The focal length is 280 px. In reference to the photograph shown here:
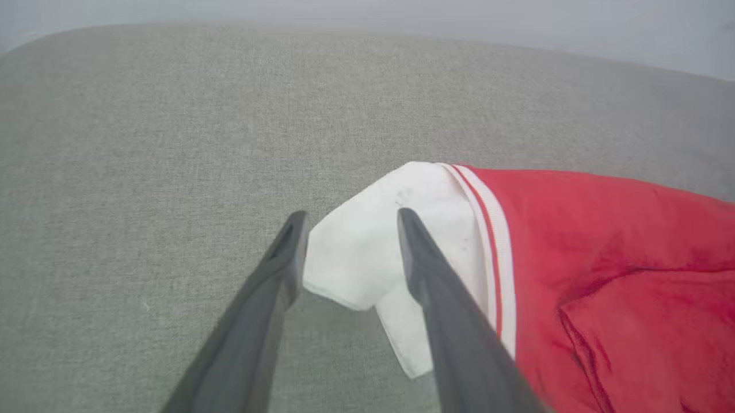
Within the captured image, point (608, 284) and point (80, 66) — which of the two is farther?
point (80, 66)

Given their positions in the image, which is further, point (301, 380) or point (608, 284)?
point (608, 284)

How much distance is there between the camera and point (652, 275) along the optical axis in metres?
0.195

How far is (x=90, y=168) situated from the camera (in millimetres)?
183

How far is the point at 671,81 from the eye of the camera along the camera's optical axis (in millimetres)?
364

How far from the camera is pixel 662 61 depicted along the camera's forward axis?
56.5 cm

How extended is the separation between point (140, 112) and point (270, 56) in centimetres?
11.7

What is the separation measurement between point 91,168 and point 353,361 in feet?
0.703

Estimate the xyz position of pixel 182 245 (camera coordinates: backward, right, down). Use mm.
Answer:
(-168, -112, 24)

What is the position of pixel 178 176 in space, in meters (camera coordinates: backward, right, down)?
(-0.187, -0.128, -0.020)

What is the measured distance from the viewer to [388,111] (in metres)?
0.239

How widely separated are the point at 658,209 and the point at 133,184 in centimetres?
35.6

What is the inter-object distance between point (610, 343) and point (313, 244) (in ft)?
0.616

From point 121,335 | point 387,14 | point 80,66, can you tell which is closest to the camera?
point 121,335

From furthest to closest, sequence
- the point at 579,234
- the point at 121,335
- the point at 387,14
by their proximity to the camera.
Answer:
1. the point at 387,14
2. the point at 579,234
3. the point at 121,335

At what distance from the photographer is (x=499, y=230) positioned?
0.168m

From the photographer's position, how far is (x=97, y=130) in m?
0.195

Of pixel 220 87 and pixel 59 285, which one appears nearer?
pixel 59 285

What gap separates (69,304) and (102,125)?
129 mm

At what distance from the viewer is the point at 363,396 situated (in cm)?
15.3

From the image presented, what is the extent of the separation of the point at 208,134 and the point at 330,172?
9.5 cm

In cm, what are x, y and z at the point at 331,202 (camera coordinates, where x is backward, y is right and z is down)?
(-19.3, -2.5, -0.3)

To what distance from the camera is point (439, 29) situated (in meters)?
0.463
